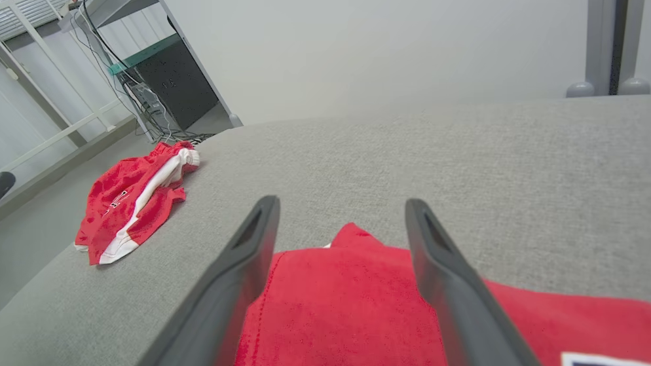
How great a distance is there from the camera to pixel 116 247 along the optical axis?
34.5 centimetres

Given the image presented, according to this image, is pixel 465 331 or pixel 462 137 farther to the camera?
pixel 462 137

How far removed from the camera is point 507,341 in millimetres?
57

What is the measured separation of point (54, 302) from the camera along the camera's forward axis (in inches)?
13.16

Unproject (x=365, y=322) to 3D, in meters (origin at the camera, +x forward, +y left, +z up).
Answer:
(0.132, -0.017, -0.059)

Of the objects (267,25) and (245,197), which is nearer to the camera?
(245,197)

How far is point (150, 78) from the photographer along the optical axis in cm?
185.8

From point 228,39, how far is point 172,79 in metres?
1.259

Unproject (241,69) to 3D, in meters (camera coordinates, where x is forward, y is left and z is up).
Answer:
(0.958, 0.244, 0.333)

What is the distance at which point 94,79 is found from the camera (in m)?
2.772

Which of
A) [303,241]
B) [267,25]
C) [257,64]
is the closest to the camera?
[303,241]

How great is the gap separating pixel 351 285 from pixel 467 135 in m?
0.196

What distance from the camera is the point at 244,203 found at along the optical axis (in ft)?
1.062

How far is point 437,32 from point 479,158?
1.379 ft

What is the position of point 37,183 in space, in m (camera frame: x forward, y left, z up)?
(2.498, 2.193, -0.005)

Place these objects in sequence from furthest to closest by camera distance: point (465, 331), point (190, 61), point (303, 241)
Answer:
point (190, 61), point (303, 241), point (465, 331)

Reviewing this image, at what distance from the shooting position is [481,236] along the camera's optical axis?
0.595ft

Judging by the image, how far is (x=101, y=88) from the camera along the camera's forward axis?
2.780m

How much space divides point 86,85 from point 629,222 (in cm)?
347.3

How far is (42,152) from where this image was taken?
2594mm

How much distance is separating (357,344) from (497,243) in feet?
0.334

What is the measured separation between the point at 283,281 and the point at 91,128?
333.8cm

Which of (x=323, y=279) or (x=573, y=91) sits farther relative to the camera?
(x=573, y=91)
